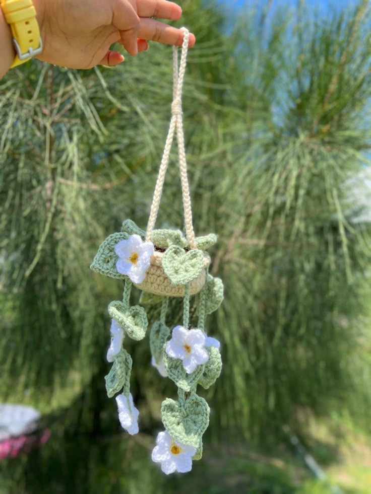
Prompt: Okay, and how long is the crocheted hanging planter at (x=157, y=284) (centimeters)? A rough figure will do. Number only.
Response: 41

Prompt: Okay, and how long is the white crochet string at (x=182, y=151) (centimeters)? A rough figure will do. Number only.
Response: 21

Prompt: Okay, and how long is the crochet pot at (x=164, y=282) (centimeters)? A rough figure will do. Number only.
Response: 7

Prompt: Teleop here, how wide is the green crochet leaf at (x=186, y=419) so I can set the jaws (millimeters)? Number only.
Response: 44

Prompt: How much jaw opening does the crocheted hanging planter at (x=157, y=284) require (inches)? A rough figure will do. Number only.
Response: 4

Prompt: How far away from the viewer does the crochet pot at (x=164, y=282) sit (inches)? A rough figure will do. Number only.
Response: 26

